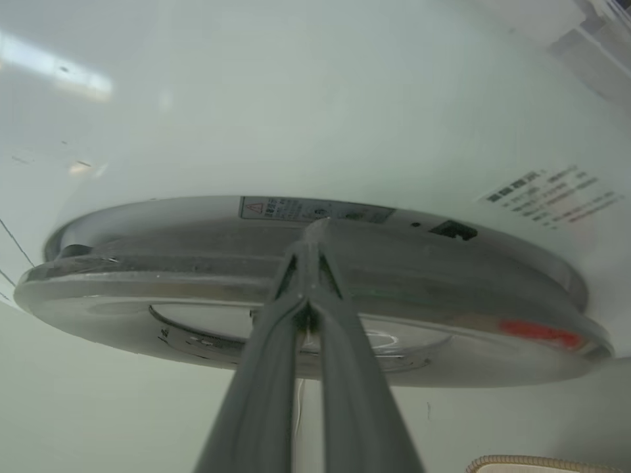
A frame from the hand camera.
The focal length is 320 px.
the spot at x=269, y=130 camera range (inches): 4.3
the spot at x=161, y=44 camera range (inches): 3.3
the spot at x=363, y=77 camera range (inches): 3.6
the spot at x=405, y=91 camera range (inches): 3.7
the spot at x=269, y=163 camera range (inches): 4.9
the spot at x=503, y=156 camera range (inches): 4.6
